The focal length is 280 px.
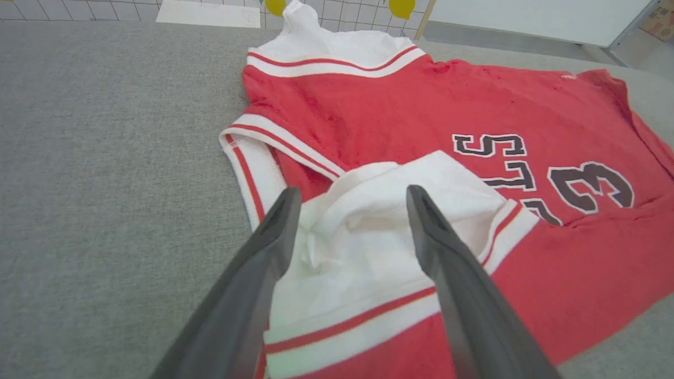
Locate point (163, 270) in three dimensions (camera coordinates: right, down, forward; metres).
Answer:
(-0.079, 0.037, 0.126)

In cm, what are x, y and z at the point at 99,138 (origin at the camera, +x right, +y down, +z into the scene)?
(-13.7, -2.9, 15.5)

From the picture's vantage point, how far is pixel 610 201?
200 millimetres

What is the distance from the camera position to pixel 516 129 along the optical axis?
0.225m

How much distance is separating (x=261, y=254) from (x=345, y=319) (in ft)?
0.214

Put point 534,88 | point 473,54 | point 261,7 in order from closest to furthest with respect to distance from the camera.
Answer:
point 534,88 → point 473,54 → point 261,7

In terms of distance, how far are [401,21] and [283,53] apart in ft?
2.317

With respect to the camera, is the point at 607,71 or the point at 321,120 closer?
the point at 321,120

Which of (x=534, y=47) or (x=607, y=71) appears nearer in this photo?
(x=607, y=71)

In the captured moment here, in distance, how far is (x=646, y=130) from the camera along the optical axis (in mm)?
274

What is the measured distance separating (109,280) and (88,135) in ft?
0.297

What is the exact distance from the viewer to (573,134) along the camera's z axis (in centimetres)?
23.9

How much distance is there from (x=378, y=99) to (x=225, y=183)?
4.96 inches

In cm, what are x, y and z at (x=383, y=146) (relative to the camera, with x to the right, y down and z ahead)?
(3.1, -2.9, 18.1)

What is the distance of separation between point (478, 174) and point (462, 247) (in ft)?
0.420

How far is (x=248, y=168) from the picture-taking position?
0.515 ft

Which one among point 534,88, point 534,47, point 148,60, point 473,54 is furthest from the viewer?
point 534,47

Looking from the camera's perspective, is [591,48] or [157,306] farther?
[591,48]

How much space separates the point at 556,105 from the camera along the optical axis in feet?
0.874

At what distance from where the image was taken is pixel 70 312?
11.3 cm

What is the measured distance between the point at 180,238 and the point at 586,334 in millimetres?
219

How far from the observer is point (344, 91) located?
19.9 cm

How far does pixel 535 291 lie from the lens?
14.9 centimetres
